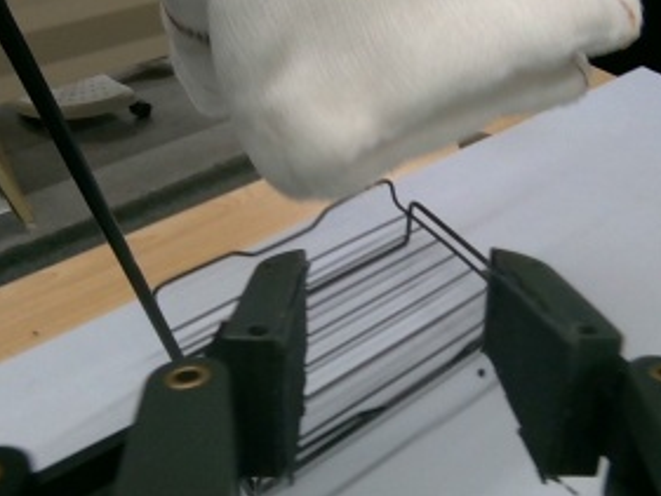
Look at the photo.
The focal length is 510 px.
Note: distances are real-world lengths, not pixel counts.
est. distance the spot at pixel 629,205 to the spot at pixel 266,222:
316 millimeters.
depth to the spot at pixel 210,193:
1411 millimeters.
Euclidean distance the spot at pixel 139,243 to the spot at pixel 144,57:
1025 millimeters.
closest to lens, the spot at pixel 269,400 or the spot at pixel 144,57:
The spot at pixel 269,400.
the spot at pixel 27,419-to-spot at pixel 266,222 depth gap:
144 millimeters.
